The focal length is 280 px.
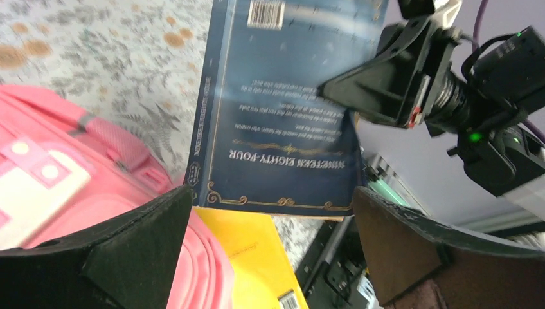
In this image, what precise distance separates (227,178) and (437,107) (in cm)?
22.3

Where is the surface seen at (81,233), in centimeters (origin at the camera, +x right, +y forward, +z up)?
(-5.9, 8.4, -2.3)

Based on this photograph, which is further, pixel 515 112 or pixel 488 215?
pixel 488 215

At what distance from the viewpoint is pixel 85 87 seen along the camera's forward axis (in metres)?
0.414

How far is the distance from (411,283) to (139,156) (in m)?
0.356

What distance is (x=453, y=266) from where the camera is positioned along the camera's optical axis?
0.211 feet

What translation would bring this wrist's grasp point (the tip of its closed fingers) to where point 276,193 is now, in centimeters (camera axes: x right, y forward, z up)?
(0.5, 8.3, -1.1)

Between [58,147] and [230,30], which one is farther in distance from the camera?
[58,147]

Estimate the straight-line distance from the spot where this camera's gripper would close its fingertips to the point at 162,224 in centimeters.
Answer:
5.8

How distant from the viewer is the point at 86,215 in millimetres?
266

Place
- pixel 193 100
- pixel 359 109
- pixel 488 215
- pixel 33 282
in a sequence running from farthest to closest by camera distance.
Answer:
pixel 488 215 > pixel 193 100 > pixel 359 109 > pixel 33 282

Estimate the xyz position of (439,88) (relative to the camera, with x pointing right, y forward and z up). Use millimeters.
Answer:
(162, 267, 67)

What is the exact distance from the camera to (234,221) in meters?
0.433

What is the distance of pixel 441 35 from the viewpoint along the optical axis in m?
0.247

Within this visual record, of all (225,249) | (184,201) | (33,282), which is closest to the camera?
(33,282)

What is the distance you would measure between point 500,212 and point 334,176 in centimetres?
68.4

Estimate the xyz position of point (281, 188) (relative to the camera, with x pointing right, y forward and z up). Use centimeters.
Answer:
(0.6, 23.3, -2.6)

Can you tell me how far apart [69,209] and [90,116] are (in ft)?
0.435

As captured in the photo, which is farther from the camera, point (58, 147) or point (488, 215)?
point (488, 215)

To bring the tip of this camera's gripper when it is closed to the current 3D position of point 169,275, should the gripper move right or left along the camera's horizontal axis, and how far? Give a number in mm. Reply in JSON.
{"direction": "left", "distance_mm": 43}

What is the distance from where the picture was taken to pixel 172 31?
1.837 ft

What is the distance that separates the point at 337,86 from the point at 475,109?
170 millimetres

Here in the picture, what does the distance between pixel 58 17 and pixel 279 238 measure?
0.509 m

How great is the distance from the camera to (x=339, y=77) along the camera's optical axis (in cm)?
24.2

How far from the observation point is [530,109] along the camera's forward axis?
270 mm

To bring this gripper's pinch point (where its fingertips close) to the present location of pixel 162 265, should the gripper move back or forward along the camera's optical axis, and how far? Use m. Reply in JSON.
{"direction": "back", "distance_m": 0.038}

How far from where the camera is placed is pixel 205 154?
0.747 feet
